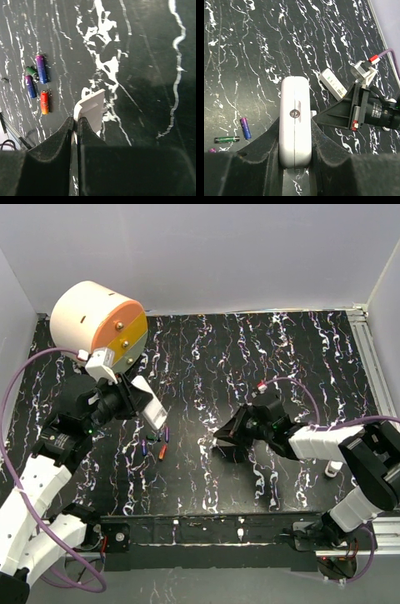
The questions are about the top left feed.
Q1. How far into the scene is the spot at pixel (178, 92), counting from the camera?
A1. About 12.0 cm.

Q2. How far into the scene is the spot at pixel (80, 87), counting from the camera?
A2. About 20.3 cm.

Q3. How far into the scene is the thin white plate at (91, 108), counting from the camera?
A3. About 14.4 cm.

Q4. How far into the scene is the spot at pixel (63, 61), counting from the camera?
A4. About 21.4 cm.

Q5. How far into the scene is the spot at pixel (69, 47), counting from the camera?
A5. About 19.7 cm.

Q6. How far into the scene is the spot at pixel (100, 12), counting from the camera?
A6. About 14.8 cm.

